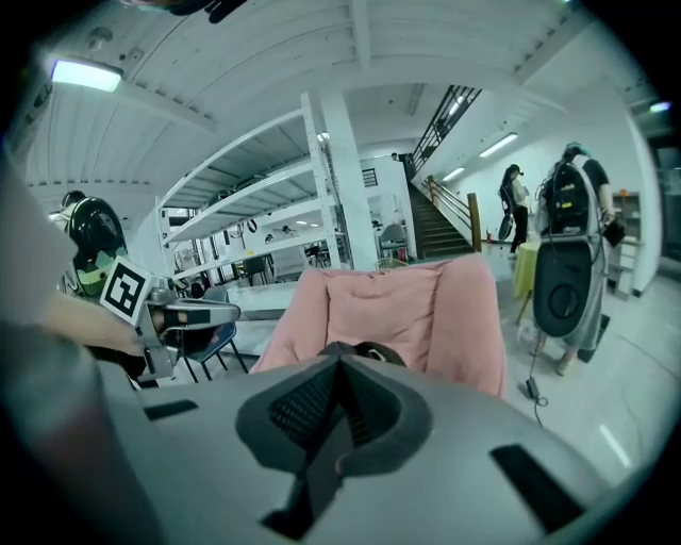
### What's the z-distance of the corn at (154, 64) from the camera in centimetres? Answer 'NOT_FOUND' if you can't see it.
NOT_FOUND

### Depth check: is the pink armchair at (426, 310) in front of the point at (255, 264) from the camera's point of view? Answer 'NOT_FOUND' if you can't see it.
yes

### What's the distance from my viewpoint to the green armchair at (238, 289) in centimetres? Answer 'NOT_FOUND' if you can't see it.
NOT_FOUND

